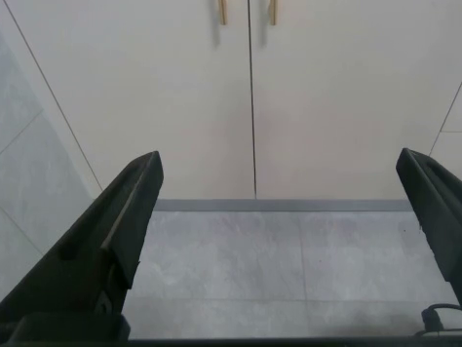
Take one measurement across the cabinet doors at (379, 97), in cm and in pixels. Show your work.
Real size ≈ 41.9 cm
Endpoints: (254, 97), (452, 97)
Size in the image = 452 − 254 = 198 px
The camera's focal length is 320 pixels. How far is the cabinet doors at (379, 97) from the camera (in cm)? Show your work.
Distance = focal length × real size / size in the image = 320 × 41.9 / 198 = 67.7 cm
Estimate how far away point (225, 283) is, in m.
0.84
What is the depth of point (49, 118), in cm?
67.5
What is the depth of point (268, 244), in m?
0.92
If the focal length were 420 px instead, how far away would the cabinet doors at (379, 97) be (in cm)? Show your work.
Distance = focal length × real size / size in the image = 420 × 41.9 / 198 = 88.9 cm
